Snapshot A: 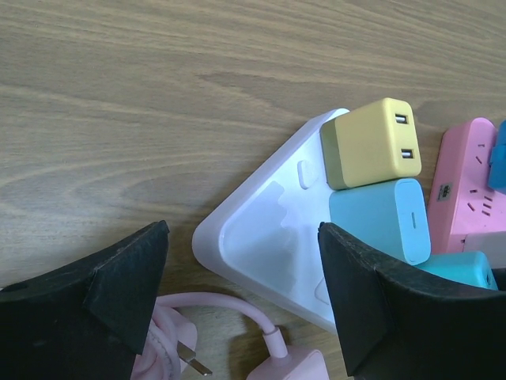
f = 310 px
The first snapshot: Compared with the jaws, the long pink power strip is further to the right in the image.
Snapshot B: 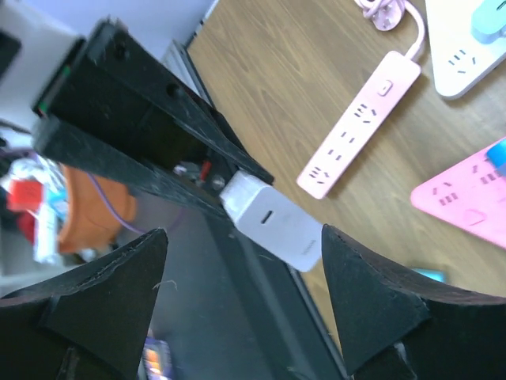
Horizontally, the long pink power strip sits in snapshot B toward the right.
